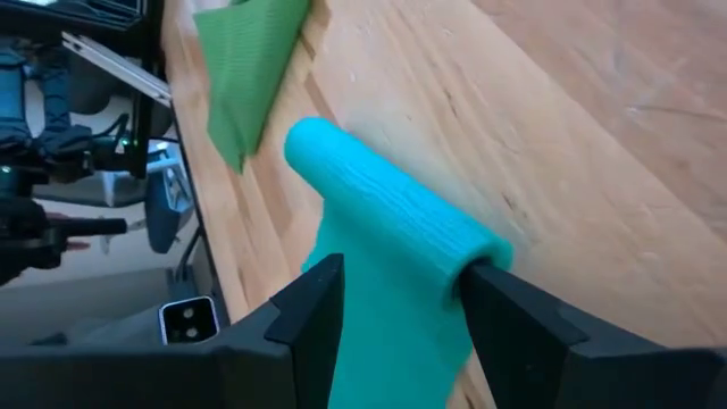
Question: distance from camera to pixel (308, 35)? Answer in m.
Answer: 0.195m

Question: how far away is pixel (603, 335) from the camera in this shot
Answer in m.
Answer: 0.060m

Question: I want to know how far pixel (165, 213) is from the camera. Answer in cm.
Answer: 208.7cm

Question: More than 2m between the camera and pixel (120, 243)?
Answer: yes

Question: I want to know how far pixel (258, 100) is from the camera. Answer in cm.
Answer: 23.2cm

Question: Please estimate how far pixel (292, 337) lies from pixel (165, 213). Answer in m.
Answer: 2.336m

